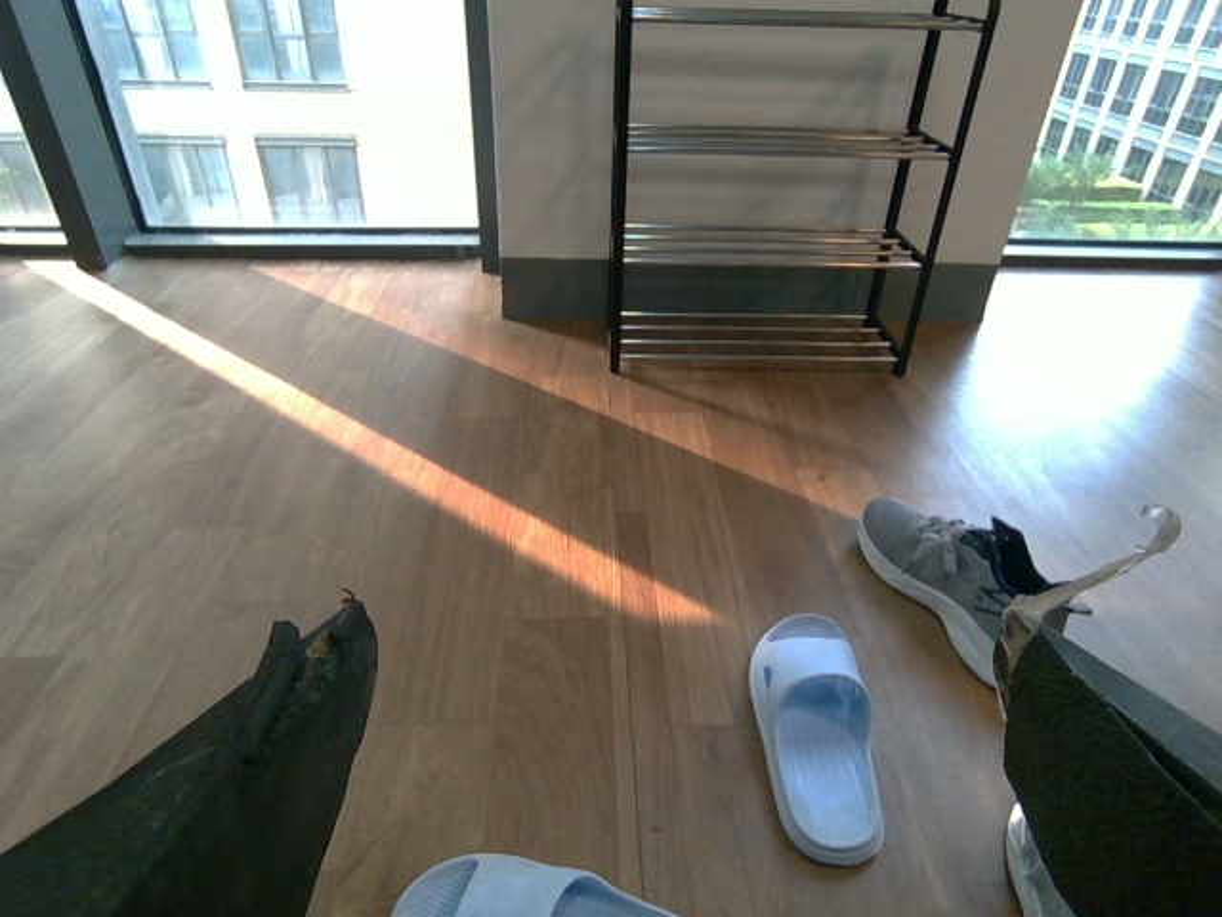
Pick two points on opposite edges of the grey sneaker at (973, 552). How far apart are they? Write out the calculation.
Real span ≈ 12.3 cm
Edges: (924, 602), (1004, 523)
Span in pixels = √((1004 − 924)² + (602 − 523)²) = 112 px
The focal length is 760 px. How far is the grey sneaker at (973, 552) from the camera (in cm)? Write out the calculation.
Distance from the camera = focal length × real span ÷ span in pixels = 760 × 12.3 ÷ 112 = 83.5 cm
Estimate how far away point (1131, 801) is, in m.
0.08
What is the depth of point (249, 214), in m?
1.75
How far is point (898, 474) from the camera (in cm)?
100.3
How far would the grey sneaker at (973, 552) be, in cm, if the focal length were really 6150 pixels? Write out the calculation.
Distance from the camera = focal length × real span ÷ span in pixels = 6150 × 12.3 ÷ 112 = 675.4 cm
